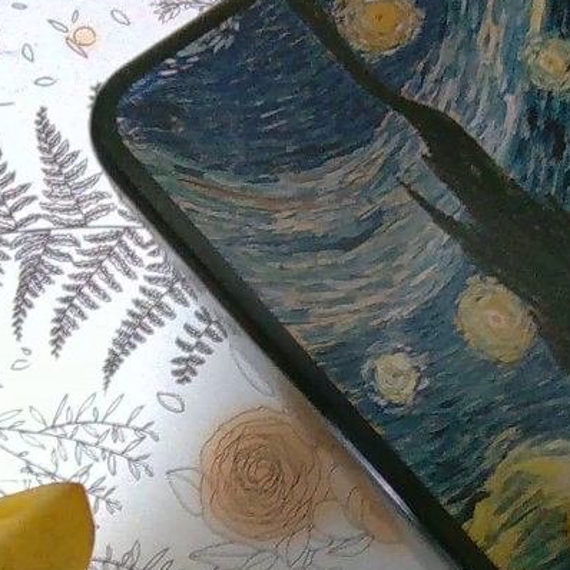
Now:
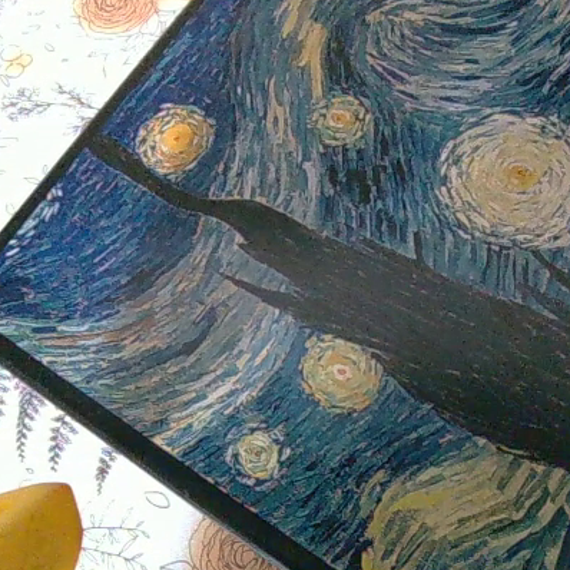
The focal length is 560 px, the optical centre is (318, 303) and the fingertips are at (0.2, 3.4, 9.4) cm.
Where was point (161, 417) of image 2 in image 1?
[301, 307]
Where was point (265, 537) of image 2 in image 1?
[383, 462]
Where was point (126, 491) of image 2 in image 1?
[138, 389]
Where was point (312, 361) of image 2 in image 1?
[470, 299]
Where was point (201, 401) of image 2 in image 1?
[348, 303]
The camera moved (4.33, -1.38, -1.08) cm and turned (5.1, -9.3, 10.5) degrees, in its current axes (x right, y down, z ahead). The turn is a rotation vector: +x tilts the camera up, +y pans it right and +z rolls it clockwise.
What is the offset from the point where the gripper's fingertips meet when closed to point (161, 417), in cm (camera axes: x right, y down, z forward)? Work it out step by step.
Match in image 1: (301, 307)
Lens distortion: small
Corrected for the turn = (301, 307) rotated by (-5.1, 9.3, -10.5) degrees = (398, 352)
Parallax in x = 398 - 161 = 237 px
Pixels from centre = 398 - 318 = 80 px
Depth = (focal length × move right - pixels from centre × move ahead) / parallax = (560 × 4.33 - 80 × (-1.08)) / 237 = (2424.8 - (-86.4)) / 237 = 2511.2 / 237 = 10.6 cm
Right of the camera = (x - centre x) × depth / focal length = (161 - 318) × 10.6 / 560 = -3.0 cm
Down from the camera = (y - centre y) × depth / focal length = (417 - 303) × 10.6 / 560 = 2.2 cm
Offset = (right, down, depth) - fingertips = (-3.0, 2.2, 10.6) - (0.2, 3.4, 9.4) = (-3.2, -1.2, 1.2) cm
Between the fingers? no
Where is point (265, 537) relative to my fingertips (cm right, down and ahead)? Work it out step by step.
Match in image 1: (383, 462)
Lens distortion: small
Corrected for the turn = (383, 462) rotated by (-5.1, 9.3, -10.5) degrees = (516, 500)
Parallax in x = 516 - 265 = 251 px
Pixels from centre = 516 - 318 = 198 px
Depth = (focal length × move right - pixels from centre × move ahead) / parallax = (560 × 4.33 - 198 × (-1.08)) / 251 = (2424.8 - (-213.84)) / 251 = 2638.64 / 251 = 10.5 cm
Right of the camera = (x - centre x) × depth / focal length = (265 - 318) × 10.5 / 560 = -1.0 cm
Down from the camera = (y - centre y) × depth / focal length = (537 - 303) × 10.5 / 560 = 4.4 cm
Offset = (right, down, depth) - fingertips = (-1.0, 4.4, 10.5) - (0.2, 3.4, 9.4) = (-1.2, 1.0, 1.1) cm
Between the fingers? maybe
